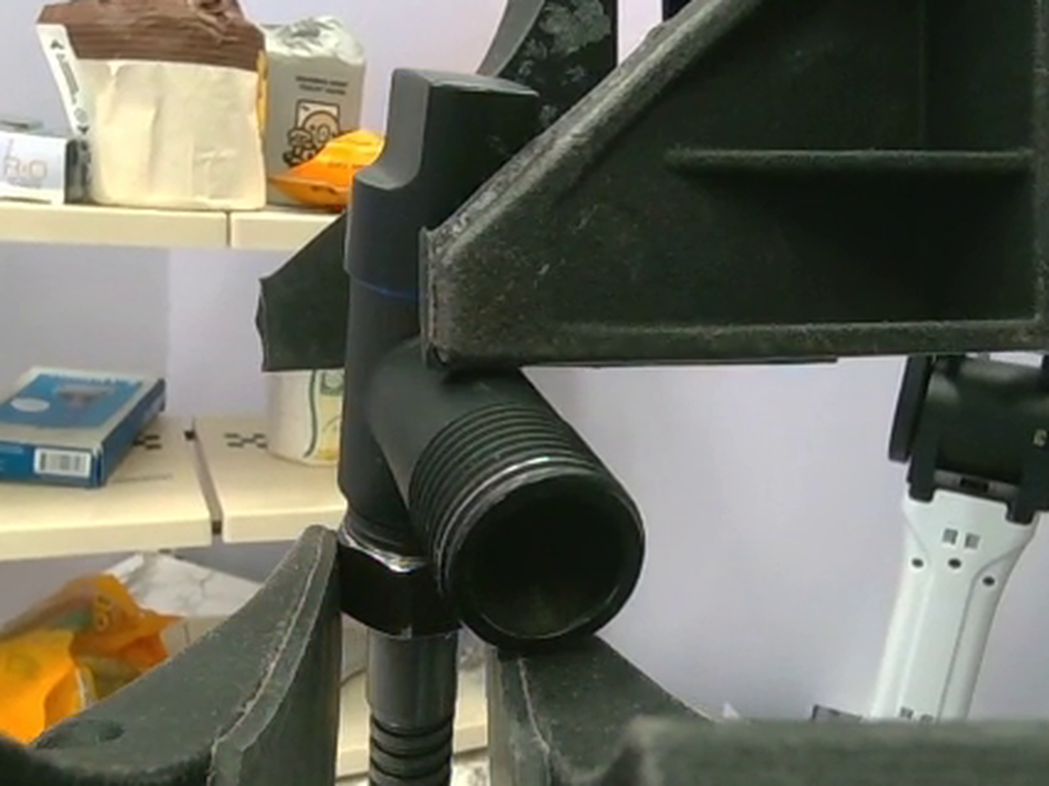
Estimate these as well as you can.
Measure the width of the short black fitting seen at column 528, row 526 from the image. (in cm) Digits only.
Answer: 2.0
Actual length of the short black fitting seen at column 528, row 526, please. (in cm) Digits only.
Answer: 3.2
